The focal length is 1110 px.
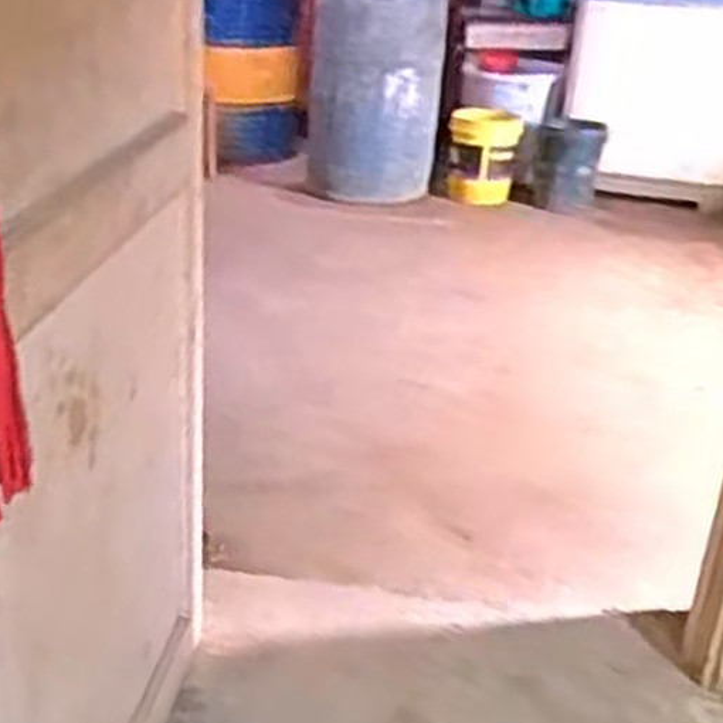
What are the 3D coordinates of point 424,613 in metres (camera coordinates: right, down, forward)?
(0.101, 0.414, 1.807)

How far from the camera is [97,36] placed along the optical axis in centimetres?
110.9

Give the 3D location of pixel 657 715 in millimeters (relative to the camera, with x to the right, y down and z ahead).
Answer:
(424, 516, 1627)

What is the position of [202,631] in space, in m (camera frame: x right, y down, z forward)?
(-0.252, 0.427, 1.698)

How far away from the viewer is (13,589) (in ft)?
3.027

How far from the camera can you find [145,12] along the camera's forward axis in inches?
49.63

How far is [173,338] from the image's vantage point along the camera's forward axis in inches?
56.76

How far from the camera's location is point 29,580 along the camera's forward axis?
0.966 meters

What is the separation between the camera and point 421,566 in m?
2.306

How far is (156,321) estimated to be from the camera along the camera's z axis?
1.371 metres

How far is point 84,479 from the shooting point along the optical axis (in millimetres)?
1117

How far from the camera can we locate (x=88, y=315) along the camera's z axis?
3.611 feet
